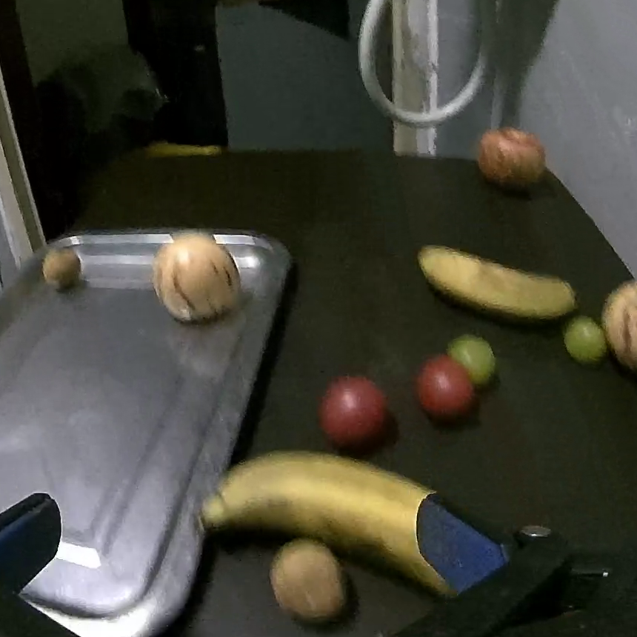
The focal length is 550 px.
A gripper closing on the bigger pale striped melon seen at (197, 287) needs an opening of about 0.052 meters.
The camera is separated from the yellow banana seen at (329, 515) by 0.203 meters.
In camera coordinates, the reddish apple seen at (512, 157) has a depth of 0.441 meters.
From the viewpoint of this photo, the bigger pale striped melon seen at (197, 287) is 0.331 meters away.
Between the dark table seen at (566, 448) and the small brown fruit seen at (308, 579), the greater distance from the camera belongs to the dark table.
